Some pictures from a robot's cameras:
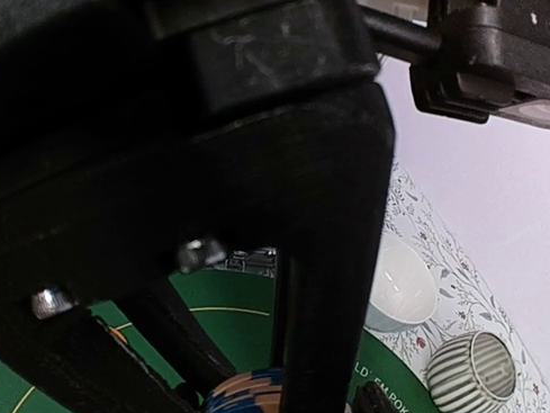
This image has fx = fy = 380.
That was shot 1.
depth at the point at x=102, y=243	3.8 cm
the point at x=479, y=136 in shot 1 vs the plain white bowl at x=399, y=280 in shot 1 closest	the plain white bowl at x=399, y=280 in shot 1
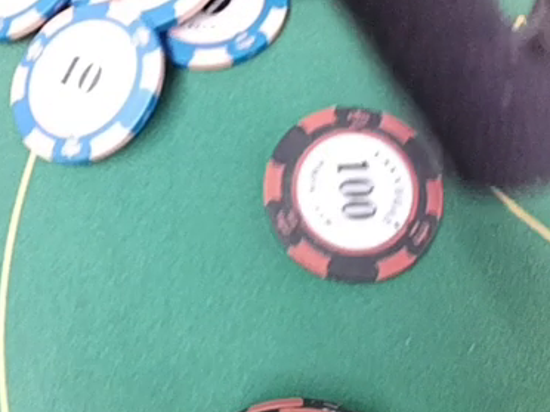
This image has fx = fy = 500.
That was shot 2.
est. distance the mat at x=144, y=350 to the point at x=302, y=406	3.9 cm
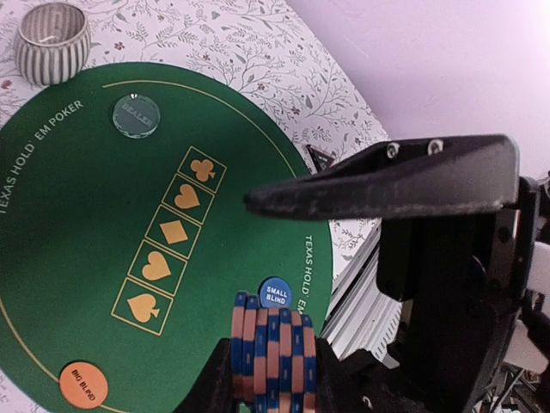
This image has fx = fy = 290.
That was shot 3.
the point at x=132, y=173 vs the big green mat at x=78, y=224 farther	the point at x=132, y=173
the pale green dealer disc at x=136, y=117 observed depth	32.1 cm
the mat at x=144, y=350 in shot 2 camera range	10.1 cm
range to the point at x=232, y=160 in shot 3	39.1 cm
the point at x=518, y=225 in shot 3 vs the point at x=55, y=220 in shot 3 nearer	the point at x=518, y=225 in shot 3
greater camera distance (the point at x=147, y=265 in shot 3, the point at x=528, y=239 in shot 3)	the point at x=147, y=265 in shot 3
